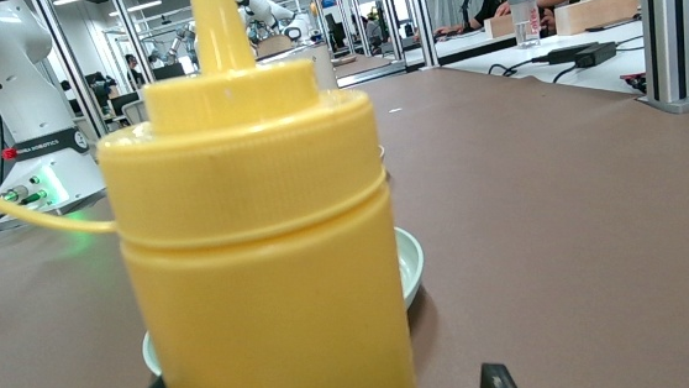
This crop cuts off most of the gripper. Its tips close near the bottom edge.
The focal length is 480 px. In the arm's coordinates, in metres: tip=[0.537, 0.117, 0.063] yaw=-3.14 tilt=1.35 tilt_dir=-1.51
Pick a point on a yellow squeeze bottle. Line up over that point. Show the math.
Yellow squeeze bottle: pixel (251, 194)
Spot straight below the gripper: below the image
Offset right in the image ≈ 0.009 m
Offset up in the image ≈ -0.048 m (as if seen from straight overhead; perspective puts the point's pixel above the landing spot)
Image right, in the arm's axes = (cos(yaw), sin(yaw)) = (cos(-3.14), sin(-3.14)) = (-1.000, -0.002)
Image up, in the arm's axes = (-sin(yaw), cos(yaw)) = (0.002, -1.000)
Move = offset right × image right + offset up × image up = 0.009 × (-1.000, -0.002) + (-0.048) × (0.002, -1.000) = (-0.009, 0.048) m
Target = tip + move = (0.537, 0.117) + (-0.009, 0.048) = (0.528, 0.165) m
Length of the move = √((-0.009)² + 0.048²) = 0.049 m
Already lined up (within 0.02 m)? 0.049 ≥ 0.02, so no
